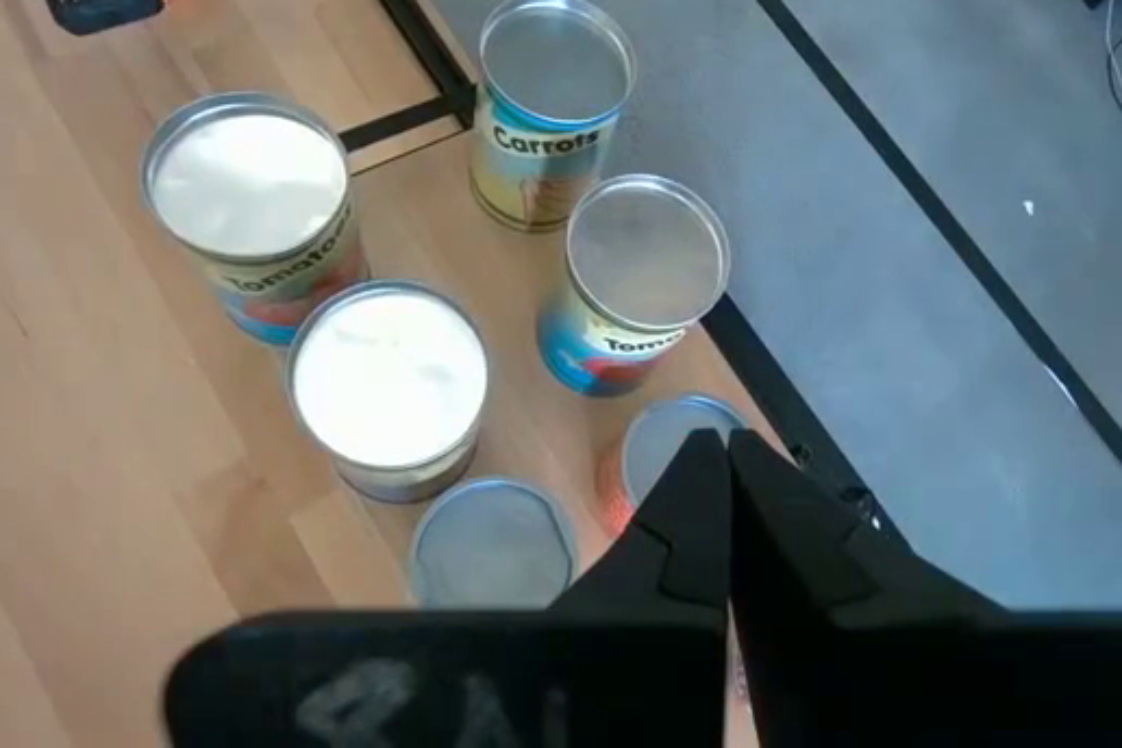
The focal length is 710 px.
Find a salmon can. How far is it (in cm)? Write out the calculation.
Location: (640, 283)
Endpoints: (569, 231), (681, 337)
Size in pixels = √((681 - 569)² + (337 - 231)²) = 154 px
Physical size ≈ 6.1 cm
Distance from the camera = focal length × physical size / size in pixels = 710 × 6.1 / 154 = 28.1 cm
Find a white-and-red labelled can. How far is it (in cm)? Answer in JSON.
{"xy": [636, 462], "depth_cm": 29.7}
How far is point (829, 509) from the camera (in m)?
0.08
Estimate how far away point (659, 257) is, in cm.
28.5
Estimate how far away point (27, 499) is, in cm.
40.4
